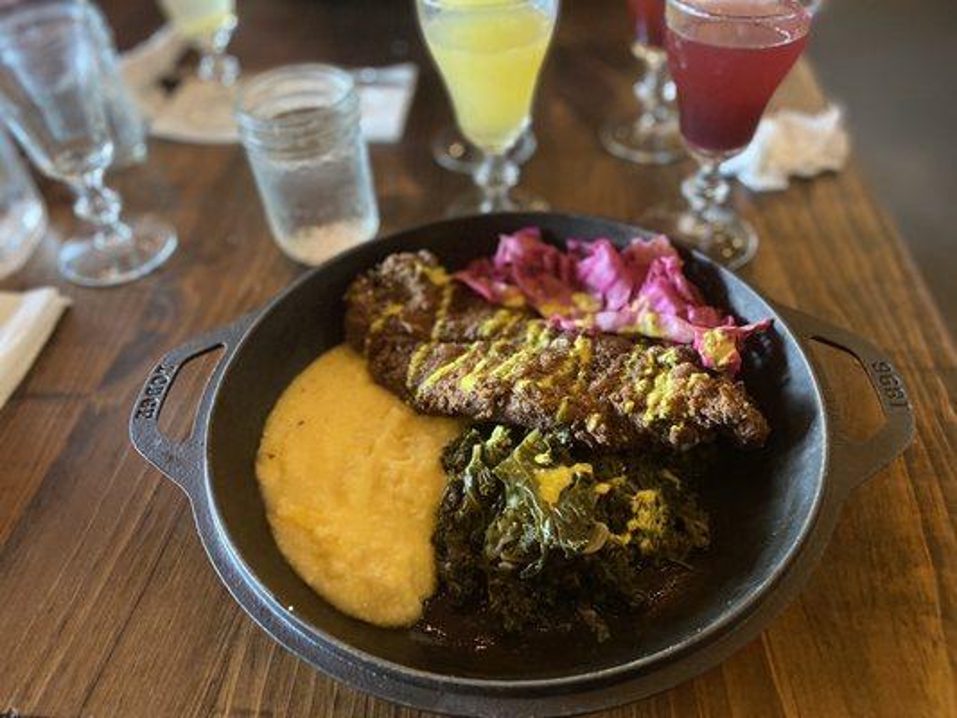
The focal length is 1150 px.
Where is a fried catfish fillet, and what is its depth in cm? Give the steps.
Pixel: (535, 367)
Opposite edges: (349, 313), (765, 431)
Size in the image = sqrt((765 - 349)**2 + (431 - 313)**2) = 432 px
Physical size ~ 19.2 cm
Distance = focal length * physical size / size in the image = 1150 * 19.2 / 432 = 51.1 cm
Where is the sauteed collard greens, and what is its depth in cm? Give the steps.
Pixel: (561, 526)
Opposite edges: (435, 534), (704, 519)
Size in the image = sqrt((704 - 435)**2 + (534 - 519)**2) = 269 px
Physical size ~ 11.0 cm
Distance = focal length * physical size / size in the image = 1150 * 11.0 / 269 = 47.0 cm
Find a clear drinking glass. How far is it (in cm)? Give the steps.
Pixel: (309, 158)
Opposite edges: (286, 67), (333, 253)
Size in the image = sqrt((333 - 286)**2 + (253 - 67)**2) = 192 px
Physical size ~ 10.3 cm
Distance = focal length * physical size / size in the image = 1150 * 10.3 / 192 = 61.7 cm
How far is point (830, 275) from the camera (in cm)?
60.2
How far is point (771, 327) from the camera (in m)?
0.50
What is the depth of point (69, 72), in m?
0.63
